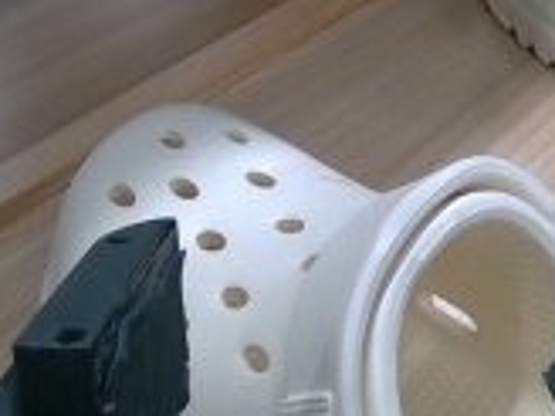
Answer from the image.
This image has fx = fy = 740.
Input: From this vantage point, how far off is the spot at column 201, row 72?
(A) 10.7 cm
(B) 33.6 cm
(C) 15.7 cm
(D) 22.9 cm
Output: (B)
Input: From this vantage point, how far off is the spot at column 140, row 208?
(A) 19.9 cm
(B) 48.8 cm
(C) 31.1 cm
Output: (A)
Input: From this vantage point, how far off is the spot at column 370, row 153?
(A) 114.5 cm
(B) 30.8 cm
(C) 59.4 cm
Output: (B)
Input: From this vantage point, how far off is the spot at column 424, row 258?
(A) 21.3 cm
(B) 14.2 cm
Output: (B)
